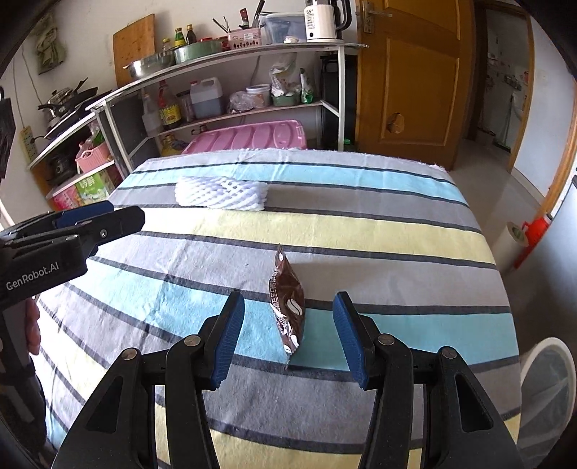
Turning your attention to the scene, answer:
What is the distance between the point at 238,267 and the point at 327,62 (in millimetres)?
1270

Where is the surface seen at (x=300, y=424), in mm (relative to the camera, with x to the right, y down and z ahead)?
(9, 111, 102)

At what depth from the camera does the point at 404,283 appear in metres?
0.162

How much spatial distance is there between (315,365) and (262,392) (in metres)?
0.039

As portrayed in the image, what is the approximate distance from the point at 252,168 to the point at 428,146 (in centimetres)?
126.1

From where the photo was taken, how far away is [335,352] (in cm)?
13.3

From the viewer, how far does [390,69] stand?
2.366 ft

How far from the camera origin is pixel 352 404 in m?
0.107

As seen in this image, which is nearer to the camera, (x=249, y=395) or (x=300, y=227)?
(x=249, y=395)

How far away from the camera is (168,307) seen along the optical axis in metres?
0.163

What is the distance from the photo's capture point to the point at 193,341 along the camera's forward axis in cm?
7.5

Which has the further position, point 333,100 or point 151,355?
point 333,100

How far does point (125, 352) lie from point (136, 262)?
0.172m

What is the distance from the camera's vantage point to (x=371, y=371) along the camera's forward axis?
64 millimetres

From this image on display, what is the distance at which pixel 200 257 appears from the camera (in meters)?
0.198

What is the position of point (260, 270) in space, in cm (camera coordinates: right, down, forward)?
(-2.2, 2.4, 18.4)

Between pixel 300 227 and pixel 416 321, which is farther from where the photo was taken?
pixel 300 227

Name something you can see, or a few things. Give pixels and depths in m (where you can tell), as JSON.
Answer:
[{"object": "brown coffee sachet", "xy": [286, 306], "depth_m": 0.142}, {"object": "white mesh bin", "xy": [548, 393]}]
